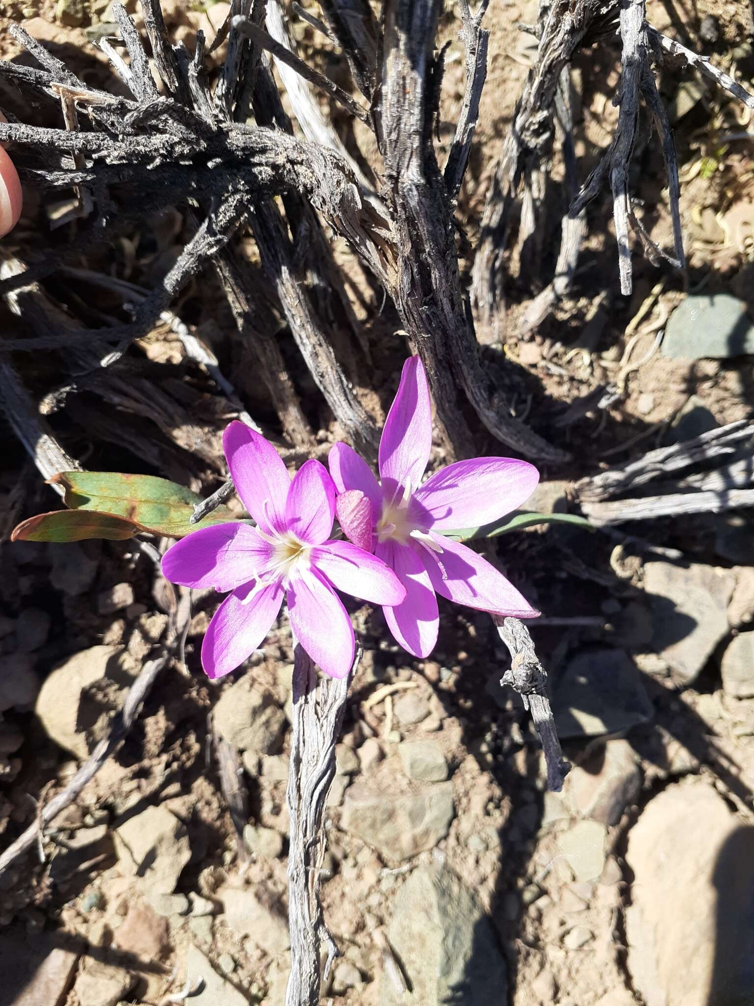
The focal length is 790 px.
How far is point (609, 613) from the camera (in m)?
0.179
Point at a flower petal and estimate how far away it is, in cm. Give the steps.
Location: (407, 430)
Edge pixels: (390, 492), (417, 356)
Apparent size = √((417 - 390)² + (492 - 356)²) = 139 px
True size ≈ 2.2 cm
Distance = focal length · true size / apparent size = 790 · 2.2 / 139 = 12.5 cm
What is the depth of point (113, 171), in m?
0.125
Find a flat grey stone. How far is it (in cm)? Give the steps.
Location: (687, 613)
Edge pixels: (686, 683), (687, 567)
Apparent size = √((687 - 686)² + (683 - 567)²) = 116 px
True size ≈ 2.6 cm
Distance = focal length · true size / apparent size = 790 · 2.6 / 116 = 17.7 cm
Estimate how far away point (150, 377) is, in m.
0.158
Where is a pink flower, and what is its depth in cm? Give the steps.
Location: (427, 515)
Edge pixels: (405, 362), (433, 646)
Apparent size = √((433 - 405)² + (646 - 362)²) = 285 px
True size ≈ 4.6 cm
Distance = focal length · true size / apparent size = 790 · 4.6 / 285 = 12.8 cm
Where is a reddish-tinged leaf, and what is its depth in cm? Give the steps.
Location: (138, 500)
Edge pixels: (49, 480), (234, 518)
Apparent size = √((234 - 49)² + (518 - 480)²) = 189 px
True size ≈ 3.2 cm
Distance = focal length · true size / apparent size = 790 · 3.2 / 189 = 13.4 cm
